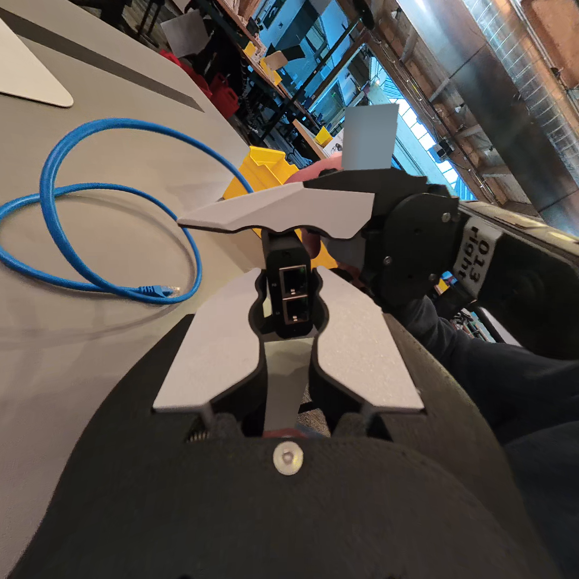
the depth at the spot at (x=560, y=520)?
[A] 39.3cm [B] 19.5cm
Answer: [B] 19.5cm
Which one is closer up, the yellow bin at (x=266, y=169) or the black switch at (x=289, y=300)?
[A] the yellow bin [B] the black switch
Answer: [B] the black switch
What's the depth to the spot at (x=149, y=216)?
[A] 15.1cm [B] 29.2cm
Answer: [B] 29.2cm
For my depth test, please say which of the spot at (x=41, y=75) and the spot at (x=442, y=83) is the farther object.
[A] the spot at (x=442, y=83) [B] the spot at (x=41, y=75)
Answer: [A] the spot at (x=442, y=83)
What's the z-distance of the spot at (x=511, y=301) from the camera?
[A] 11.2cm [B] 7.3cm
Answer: [A] 11.2cm
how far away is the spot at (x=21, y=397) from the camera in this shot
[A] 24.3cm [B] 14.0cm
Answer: [B] 14.0cm
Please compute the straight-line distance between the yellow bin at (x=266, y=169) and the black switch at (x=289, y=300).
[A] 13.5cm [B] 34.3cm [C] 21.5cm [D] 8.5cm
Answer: [B] 34.3cm
